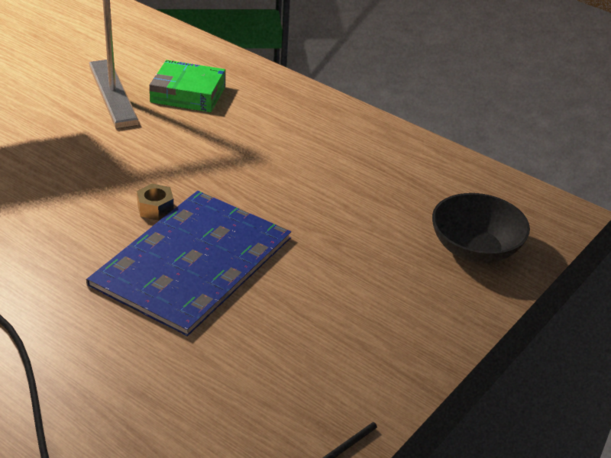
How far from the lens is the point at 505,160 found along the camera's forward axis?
2826 mm

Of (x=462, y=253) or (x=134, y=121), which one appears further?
(x=134, y=121)

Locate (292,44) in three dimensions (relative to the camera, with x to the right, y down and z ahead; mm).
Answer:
(-41, -593, 3281)

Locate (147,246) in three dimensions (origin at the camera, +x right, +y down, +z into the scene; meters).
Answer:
(-0.171, 0.019, 1.101)

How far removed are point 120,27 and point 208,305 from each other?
2.055ft

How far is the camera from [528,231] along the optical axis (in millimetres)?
1115

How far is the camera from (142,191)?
1.160 m

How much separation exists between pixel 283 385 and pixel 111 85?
21.82 inches

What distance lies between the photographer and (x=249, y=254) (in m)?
1.101

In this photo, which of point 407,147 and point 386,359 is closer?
point 386,359

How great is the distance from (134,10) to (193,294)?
660 mm

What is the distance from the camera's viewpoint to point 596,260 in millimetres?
901

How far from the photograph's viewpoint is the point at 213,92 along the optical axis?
1329mm

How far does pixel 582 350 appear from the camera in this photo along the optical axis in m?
1.002

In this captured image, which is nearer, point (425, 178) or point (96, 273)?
point (96, 273)

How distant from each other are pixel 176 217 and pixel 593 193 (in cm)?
183.0

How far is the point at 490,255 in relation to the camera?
1085mm
